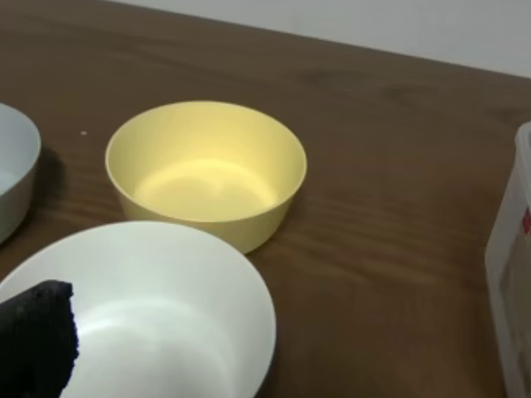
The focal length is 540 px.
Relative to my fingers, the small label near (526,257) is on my right.
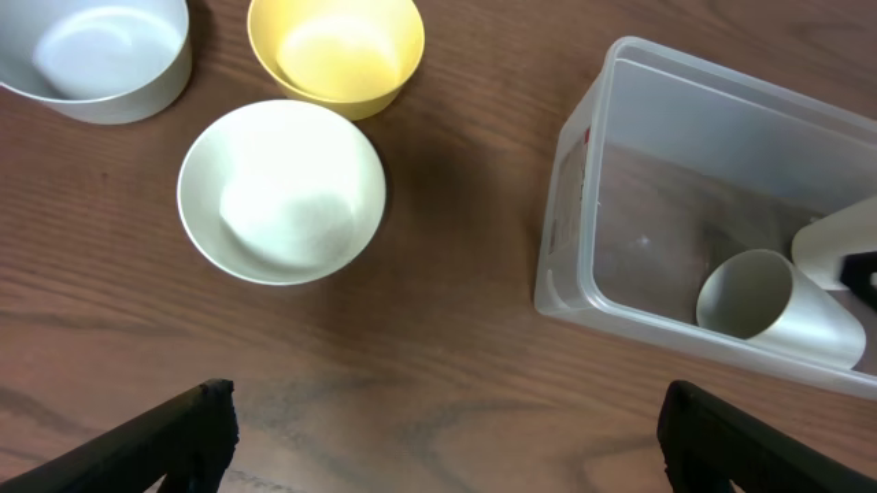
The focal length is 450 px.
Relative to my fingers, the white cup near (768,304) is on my right.
